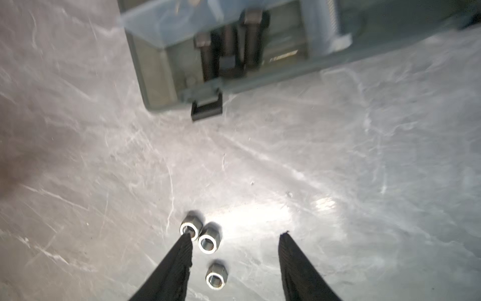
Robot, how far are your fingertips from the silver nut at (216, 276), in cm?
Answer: About 15.6 cm.
